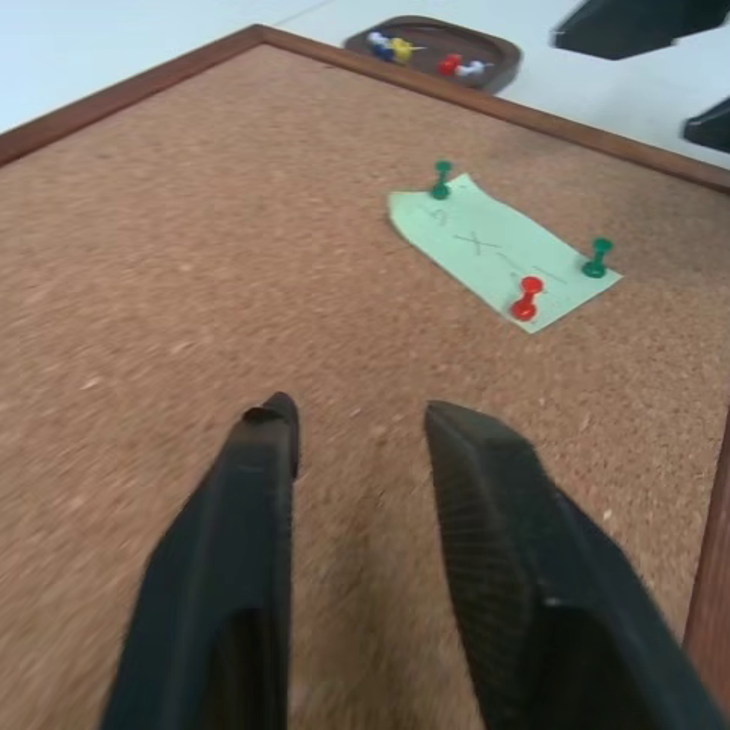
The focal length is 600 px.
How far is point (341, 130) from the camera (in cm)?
26.9
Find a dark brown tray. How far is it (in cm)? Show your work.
Pixel: (441, 38)
Edge pixels: (368, 28), (516, 72)
Size in the image = √((516 - 368)² + (72 - 28)²) = 154 px
Physical size ≈ 9.2 cm
Depth = focal length × physical size / size in the image = 600 × 9.2 / 154 = 35.8 cm
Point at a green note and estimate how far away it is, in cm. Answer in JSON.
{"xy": [482, 242], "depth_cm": 21.5}
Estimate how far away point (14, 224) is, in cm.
20.6
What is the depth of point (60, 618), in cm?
12.0
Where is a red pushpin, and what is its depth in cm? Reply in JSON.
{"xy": [522, 311], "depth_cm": 18.7}
